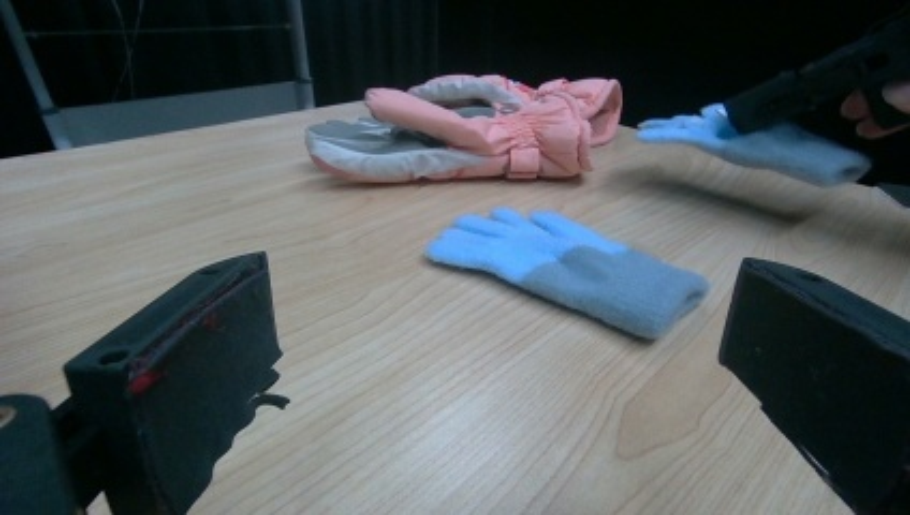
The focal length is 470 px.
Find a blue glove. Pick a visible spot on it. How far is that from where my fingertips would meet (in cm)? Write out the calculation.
Where the fingertips would meet: pixel (497, 284), depth ≈ 11.2 cm
Blue glove: pixel (539, 252), depth ≈ 23.7 cm
Ahead = object depth - fingertip depth = 23.7 - 11.2 = 12.5 cm
Right of the fingertips ≈ 3.3 cm
Down from the fingertips ≈ -0.9 cm
Straight-line distance = sqrt(ahead^2 + right^2 + down^2) = sqrt(12.5^2 + 3.3^2 + (-0.9)^2) = 13.0 cm
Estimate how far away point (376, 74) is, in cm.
120.0
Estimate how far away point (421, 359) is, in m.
0.19
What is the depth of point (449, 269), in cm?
24.5
